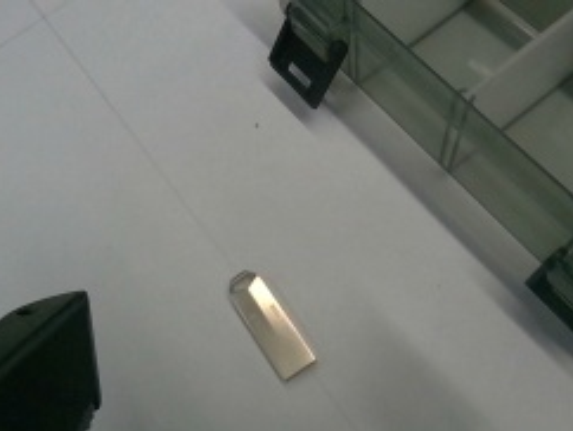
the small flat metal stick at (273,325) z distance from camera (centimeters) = 16.9
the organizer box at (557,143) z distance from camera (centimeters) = 17.4
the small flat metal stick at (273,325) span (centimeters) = 4.0
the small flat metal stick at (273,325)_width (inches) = 0.5
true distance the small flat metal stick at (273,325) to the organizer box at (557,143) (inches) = 4.5
